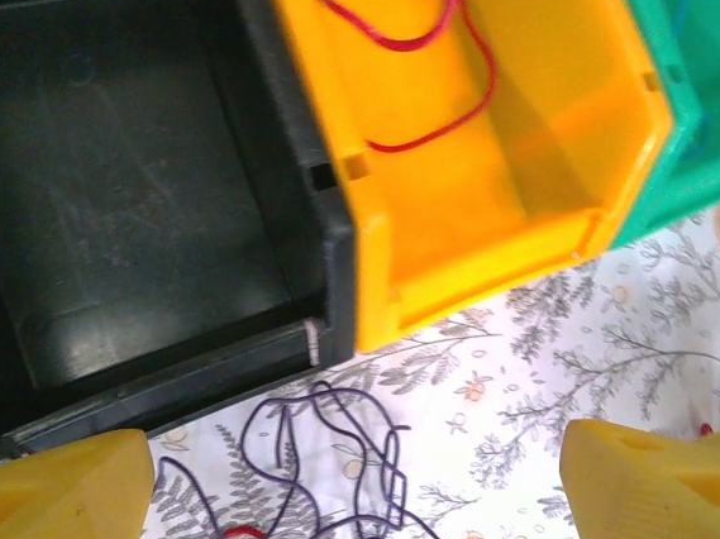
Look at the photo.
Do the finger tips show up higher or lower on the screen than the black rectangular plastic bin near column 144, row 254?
lower

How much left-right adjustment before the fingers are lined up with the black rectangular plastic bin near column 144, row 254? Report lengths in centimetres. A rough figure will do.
8 centimetres left

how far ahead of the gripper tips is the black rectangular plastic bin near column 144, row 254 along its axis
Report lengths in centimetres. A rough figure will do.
approx. 10 centimetres

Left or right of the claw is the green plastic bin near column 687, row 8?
right

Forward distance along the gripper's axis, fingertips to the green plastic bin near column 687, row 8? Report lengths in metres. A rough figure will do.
approx. 0.22 metres

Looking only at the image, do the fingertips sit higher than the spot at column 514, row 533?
yes

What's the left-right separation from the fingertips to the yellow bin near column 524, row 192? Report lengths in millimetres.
82 millimetres right

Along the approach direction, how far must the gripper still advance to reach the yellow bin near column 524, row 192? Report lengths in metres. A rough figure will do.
approx. 0.16 metres

